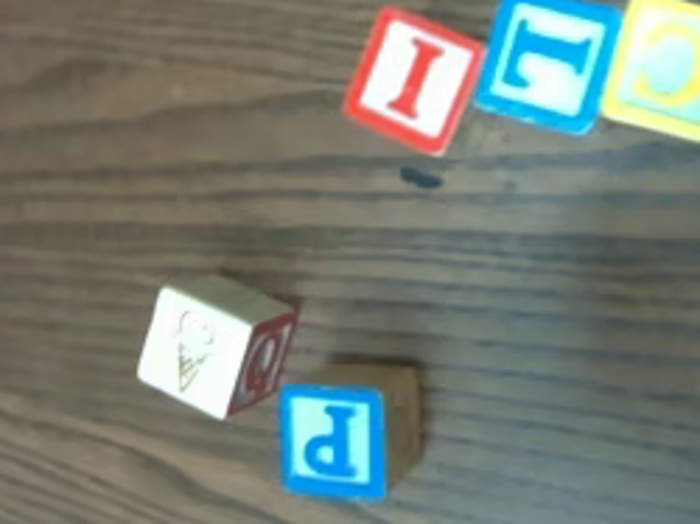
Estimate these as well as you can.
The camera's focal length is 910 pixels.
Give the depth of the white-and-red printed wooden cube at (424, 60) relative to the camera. It's about 22.5 centimetres away.
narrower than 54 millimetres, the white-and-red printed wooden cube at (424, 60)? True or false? true
